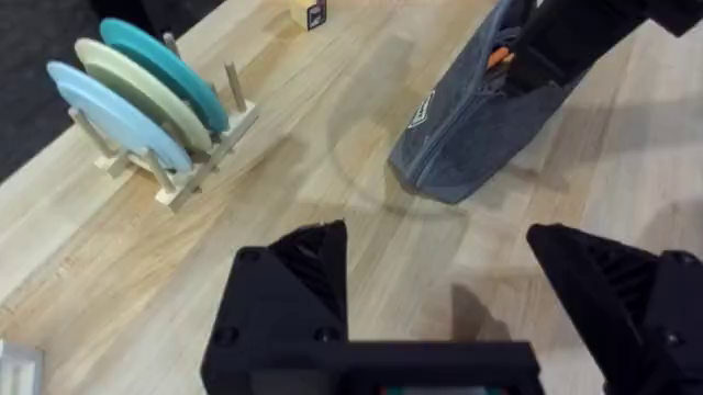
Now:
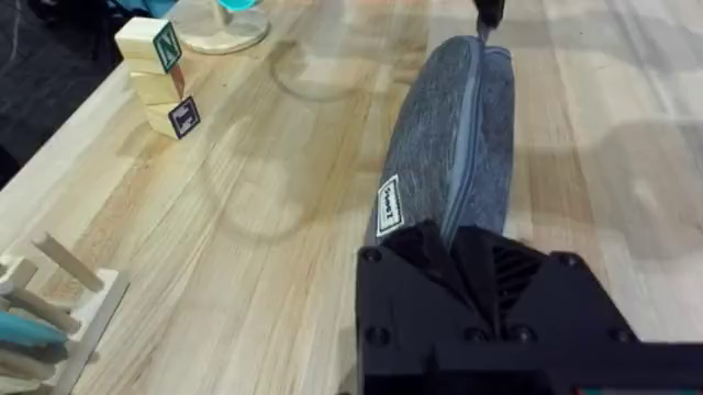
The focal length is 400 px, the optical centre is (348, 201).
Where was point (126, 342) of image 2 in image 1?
[251, 149]
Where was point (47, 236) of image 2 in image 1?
[232, 63]
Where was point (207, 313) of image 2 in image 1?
[302, 148]
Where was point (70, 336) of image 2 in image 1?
[224, 131]
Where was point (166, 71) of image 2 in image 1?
out of view
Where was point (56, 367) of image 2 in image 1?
[214, 145]
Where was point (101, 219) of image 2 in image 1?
[246, 71]
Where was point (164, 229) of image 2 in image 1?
[285, 90]
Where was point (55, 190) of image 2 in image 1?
[219, 43]
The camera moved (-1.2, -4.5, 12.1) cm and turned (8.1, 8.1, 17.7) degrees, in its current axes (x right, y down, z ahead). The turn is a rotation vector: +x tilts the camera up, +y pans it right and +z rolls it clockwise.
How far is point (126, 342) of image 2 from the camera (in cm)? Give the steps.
Same point in image 1: (251, 149)
Lens distortion: small
Without the rotation = (251, 149) rotated by (-8.1, -8.1, -17.7) degrees = (187, 246)
Shift in y = 246 - 342 = -96 px
Pixels from centre = 246 - 201 = 45 px
Depth = (focal length · move down - pixels from centre · move ahead) / shift = (400 · (-4.5) - 45 · 12.1) / (-96) = (-1800 - 544.5) / (-96) = -2344.5 / (-96) = 24.4 cm
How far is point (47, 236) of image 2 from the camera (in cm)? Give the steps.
Same point in image 1: (232, 63)
Lens distortion: small
Without the rotation = (232, 63) rotated by (-8.1, -8.1, -17.7) degrees = (144, 168)
Shift in x = 144 - 47 = 97 px
Pixels from centre = 144 - 348 = -204 px
Depth = (focal length · move right - pixels from centre · move ahead) / shift = (400 · (-1.2) - (-204) · 12.1) / 97 = (-480 - (-2468.4)) / 97 = 1988.4 / 97 = 20.5 cm
